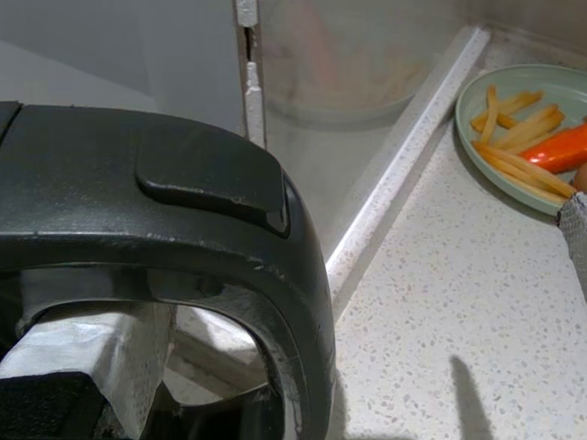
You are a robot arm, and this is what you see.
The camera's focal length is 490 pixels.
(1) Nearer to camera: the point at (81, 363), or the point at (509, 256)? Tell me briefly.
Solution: The point at (81, 363) is in front.
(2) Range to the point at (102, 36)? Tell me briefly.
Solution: Depth: 14.5 cm.
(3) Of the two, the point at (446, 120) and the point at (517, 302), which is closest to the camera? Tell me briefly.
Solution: The point at (517, 302) is closest.
